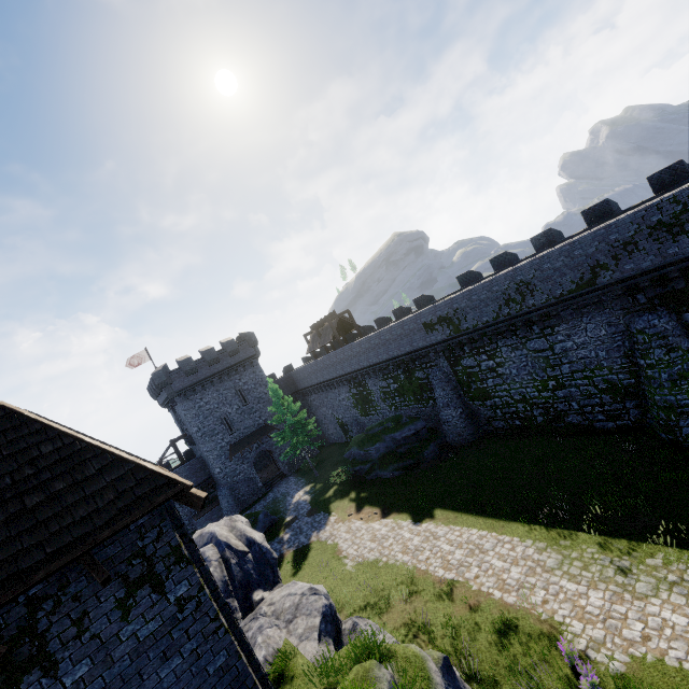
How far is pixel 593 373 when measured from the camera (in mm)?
18625

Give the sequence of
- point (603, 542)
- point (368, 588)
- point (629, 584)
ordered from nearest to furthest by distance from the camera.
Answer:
point (629, 584) < point (603, 542) < point (368, 588)

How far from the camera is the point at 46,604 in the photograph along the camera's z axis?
5.39m

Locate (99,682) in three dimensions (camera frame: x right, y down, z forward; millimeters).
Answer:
(-3896, 5369, 5480)

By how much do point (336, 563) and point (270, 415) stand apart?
77.1 ft

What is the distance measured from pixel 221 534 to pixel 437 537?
406 inches

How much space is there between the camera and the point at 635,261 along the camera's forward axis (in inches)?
594

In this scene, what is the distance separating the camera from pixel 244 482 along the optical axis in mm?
37438

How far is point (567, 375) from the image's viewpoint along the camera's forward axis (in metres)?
19.7

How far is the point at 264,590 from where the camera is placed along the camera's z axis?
13.3 meters

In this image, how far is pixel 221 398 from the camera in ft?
126

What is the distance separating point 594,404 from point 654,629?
12.1 m

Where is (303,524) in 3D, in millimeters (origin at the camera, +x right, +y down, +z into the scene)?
(-3092, 13454, 25703)

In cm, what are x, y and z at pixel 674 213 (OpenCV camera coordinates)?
(1307, -518, 1364)

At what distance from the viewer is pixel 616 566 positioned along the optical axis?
11.6 meters

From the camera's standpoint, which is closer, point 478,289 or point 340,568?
point 340,568

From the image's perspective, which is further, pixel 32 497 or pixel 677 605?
pixel 677 605

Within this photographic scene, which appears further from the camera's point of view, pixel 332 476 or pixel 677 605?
pixel 332 476

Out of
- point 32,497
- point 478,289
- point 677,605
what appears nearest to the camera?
point 32,497

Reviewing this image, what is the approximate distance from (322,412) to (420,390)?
18.3 meters

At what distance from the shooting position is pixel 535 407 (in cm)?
2195

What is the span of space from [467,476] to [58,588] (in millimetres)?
20398

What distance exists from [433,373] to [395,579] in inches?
578
